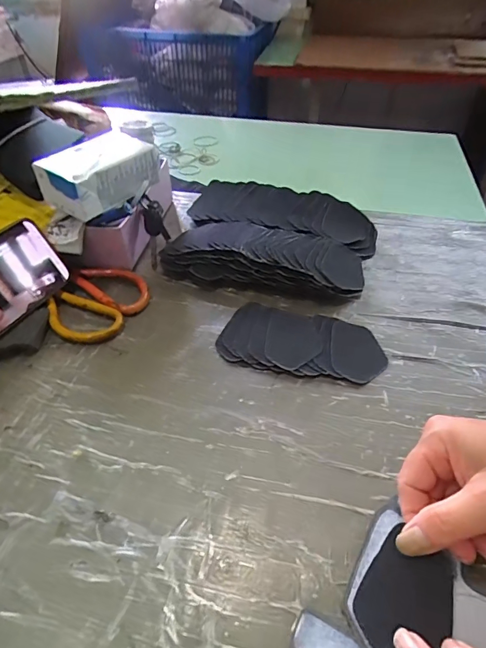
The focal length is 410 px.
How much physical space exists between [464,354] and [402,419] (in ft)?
0.341

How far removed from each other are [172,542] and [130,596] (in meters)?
0.037

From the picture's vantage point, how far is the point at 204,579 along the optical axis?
0.845ft

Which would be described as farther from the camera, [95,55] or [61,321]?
[95,55]

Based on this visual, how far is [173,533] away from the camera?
0.276m

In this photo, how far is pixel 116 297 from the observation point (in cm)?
44.6

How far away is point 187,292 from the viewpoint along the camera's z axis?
0.444 metres

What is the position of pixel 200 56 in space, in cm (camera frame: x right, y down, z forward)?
(-11.7, -72.7, 111.1)

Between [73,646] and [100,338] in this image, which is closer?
[73,646]

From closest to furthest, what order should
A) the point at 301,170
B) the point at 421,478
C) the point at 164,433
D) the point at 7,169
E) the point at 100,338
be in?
the point at 421,478 < the point at 164,433 < the point at 100,338 < the point at 7,169 < the point at 301,170

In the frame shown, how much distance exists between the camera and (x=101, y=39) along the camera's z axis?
1.143 m

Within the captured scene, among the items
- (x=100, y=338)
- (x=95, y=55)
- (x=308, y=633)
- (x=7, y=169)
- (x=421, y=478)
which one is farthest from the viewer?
(x=95, y=55)

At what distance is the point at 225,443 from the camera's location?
12.71 inches

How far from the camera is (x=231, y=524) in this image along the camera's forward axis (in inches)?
11.05

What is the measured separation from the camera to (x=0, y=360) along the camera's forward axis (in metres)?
0.373

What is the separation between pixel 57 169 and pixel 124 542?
1.038ft

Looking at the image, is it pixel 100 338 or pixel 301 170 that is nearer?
pixel 100 338

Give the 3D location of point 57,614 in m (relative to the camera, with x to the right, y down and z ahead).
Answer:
(-0.112, 0.175, 0.246)

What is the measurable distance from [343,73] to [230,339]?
1235 mm

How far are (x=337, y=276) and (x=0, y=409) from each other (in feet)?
1.109

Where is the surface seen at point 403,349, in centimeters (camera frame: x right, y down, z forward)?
(15.3, 2.4, 38.9)

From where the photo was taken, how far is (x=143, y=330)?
0.405 m

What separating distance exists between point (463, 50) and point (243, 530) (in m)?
1.792
